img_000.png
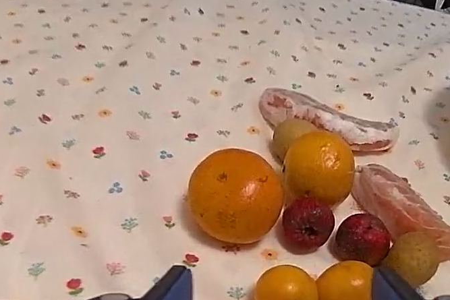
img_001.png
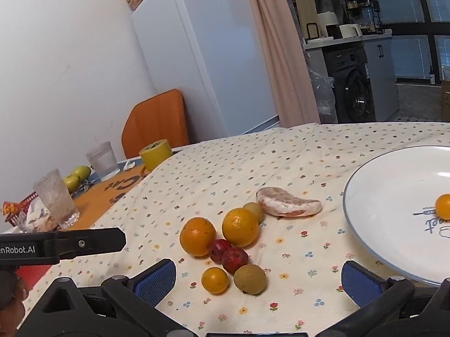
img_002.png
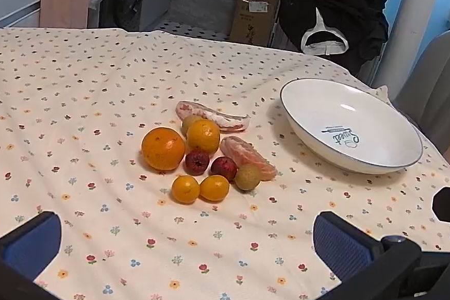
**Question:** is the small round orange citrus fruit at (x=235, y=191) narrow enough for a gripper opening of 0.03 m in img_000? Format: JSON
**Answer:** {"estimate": false}

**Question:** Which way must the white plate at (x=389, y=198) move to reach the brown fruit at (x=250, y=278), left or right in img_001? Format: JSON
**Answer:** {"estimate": "left"}

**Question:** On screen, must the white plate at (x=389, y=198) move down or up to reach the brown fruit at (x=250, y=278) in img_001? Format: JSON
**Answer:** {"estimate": "down"}

